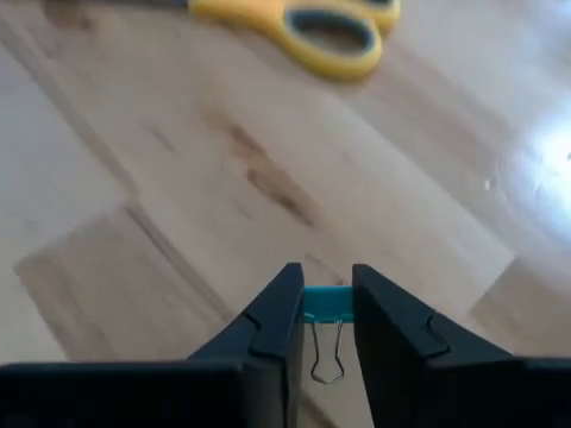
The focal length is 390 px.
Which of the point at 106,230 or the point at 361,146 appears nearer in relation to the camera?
the point at 106,230

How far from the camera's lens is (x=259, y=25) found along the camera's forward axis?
17.3cm

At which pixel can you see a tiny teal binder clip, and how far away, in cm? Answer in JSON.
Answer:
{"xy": [324, 302], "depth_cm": 10.4}

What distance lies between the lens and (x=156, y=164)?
13.6cm

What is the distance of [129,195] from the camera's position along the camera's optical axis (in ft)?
0.425

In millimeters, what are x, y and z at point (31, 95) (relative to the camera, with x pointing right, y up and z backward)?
(-96, 45, -146)

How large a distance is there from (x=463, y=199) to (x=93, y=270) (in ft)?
0.420

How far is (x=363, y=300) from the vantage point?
8.5cm

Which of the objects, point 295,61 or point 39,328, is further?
point 295,61

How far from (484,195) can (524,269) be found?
0.030 meters

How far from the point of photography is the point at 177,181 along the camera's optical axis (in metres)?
0.134

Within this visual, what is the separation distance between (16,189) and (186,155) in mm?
56

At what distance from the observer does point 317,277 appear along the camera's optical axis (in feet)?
0.399

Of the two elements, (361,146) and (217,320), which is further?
(361,146)

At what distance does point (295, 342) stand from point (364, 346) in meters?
0.020

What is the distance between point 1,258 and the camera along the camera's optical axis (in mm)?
116

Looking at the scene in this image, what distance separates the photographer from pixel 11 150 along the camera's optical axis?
0.134 m

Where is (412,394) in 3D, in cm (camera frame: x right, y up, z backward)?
(2.0, -2.9, -6.1)
